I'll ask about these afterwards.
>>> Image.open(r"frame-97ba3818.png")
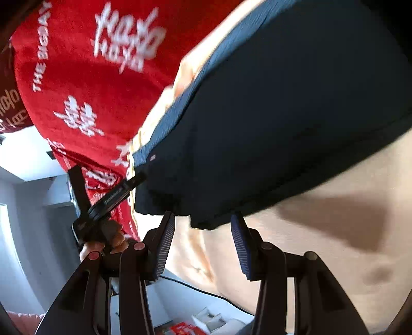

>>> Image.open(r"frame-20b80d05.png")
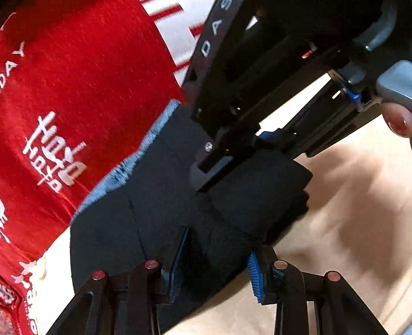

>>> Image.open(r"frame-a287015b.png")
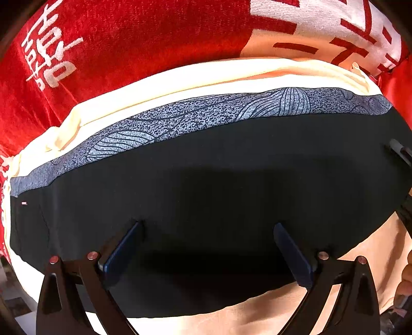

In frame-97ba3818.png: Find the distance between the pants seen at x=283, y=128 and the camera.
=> 12.9 centimetres from the camera.
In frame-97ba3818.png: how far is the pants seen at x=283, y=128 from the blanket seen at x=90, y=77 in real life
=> Close to 40.3 centimetres.
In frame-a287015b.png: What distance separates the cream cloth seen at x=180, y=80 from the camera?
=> It's 14.3 centimetres away.
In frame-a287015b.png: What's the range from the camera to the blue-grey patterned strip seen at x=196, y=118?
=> The camera is 14.7 centimetres from the blue-grey patterned strip seen at x=196, y=118.
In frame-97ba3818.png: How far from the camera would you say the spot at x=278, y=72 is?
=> Somewhere near 11.8 centimetres.
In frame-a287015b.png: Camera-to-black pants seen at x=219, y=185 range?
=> Its depth is about 14.0 centimetres.
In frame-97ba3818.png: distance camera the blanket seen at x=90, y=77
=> I'd say 24.4 centimetres.
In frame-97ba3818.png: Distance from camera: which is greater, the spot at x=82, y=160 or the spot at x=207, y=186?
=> The spot at x=82, y=160.
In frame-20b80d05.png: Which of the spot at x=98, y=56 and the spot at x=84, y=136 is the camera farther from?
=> My answer is the spot at x=84, y=136.
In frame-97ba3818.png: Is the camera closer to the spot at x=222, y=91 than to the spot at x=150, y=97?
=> Yep.
